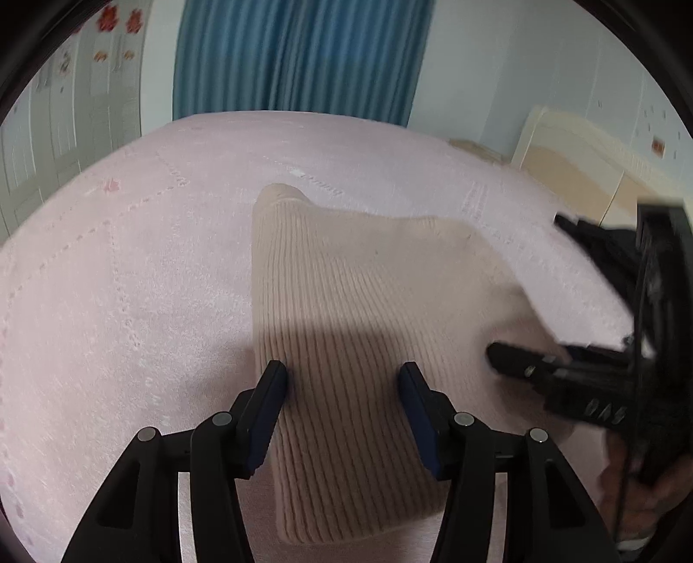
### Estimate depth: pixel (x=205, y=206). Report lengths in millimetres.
304 millimetres.

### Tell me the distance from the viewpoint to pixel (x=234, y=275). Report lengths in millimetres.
224 millimetres.

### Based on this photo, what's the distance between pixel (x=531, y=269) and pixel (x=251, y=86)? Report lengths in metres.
2.084 metres.

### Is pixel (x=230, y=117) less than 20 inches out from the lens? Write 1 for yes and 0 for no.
0

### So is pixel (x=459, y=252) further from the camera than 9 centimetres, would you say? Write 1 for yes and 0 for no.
1

